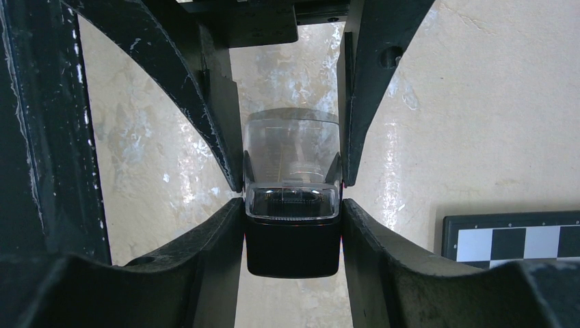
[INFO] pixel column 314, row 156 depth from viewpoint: 5.5 in
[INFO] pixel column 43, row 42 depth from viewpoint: 11.3 in
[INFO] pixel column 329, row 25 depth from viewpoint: 11.4 in
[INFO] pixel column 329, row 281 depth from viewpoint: 13.3 in
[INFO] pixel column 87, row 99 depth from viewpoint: 11.8 in
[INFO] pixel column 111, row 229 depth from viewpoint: 12.8 in
